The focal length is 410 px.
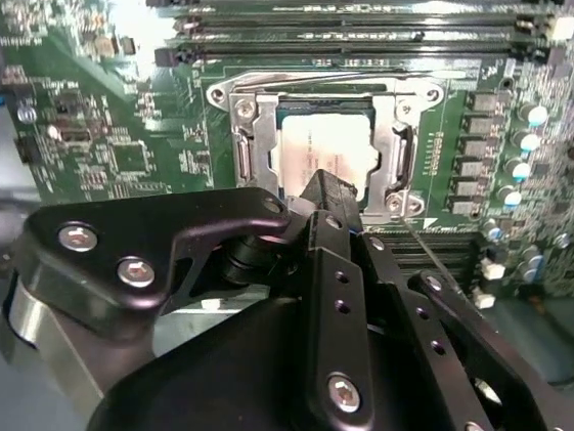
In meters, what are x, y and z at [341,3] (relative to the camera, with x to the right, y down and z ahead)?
(0.021, -0.083, 0.158)

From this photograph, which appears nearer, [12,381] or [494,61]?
[494,61]

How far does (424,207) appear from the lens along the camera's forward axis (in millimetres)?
204

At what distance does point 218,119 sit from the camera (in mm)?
185

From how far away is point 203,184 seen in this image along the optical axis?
20.3 centimetres

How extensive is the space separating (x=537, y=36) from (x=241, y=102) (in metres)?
0.120

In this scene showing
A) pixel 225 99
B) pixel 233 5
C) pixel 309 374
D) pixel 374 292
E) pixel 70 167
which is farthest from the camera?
pixel 70 167

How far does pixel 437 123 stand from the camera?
182 mm

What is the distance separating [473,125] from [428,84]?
1.07 inches

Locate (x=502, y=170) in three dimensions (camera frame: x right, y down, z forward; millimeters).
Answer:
(105, -22, 193)

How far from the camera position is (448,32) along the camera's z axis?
0.531ft

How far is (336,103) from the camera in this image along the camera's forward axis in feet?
0.575

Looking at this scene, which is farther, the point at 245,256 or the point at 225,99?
the point at 225,99

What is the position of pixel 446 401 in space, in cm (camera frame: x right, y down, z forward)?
(2.9, 3.3, 7.1)

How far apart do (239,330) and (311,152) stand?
119 mm

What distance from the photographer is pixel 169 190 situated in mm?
204

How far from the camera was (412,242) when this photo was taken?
21.4 cm

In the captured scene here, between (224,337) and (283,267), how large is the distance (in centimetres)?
4.4

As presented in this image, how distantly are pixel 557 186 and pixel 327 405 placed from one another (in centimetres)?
19.2

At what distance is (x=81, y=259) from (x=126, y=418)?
0.029 metres

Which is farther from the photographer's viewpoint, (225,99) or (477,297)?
(477,297)

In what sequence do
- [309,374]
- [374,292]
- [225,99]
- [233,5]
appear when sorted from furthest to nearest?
[225,99]
[233,5]
[374,292]
[309,374]

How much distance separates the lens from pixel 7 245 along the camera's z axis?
9.42 inches
